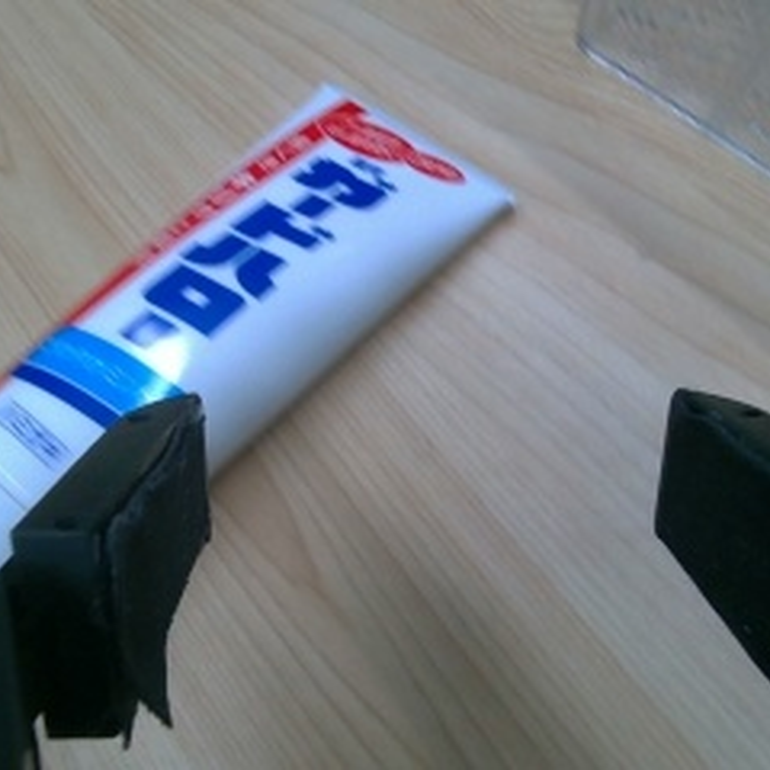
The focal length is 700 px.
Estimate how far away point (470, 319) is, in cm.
16.9
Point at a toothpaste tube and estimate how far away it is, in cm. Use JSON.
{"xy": [226, 303], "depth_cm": 15.3}
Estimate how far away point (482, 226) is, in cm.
17.9
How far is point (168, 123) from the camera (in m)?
0.197
